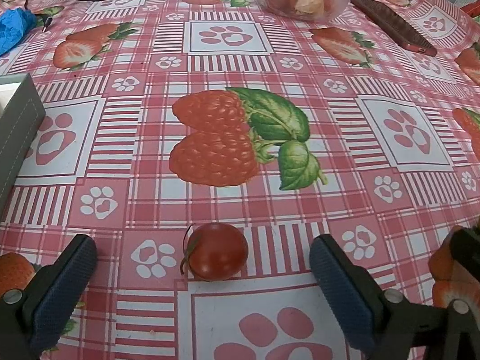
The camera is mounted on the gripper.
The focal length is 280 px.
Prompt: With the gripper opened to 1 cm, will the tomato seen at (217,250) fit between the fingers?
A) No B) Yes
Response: A)

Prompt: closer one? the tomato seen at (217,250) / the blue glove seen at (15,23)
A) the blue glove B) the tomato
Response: B)

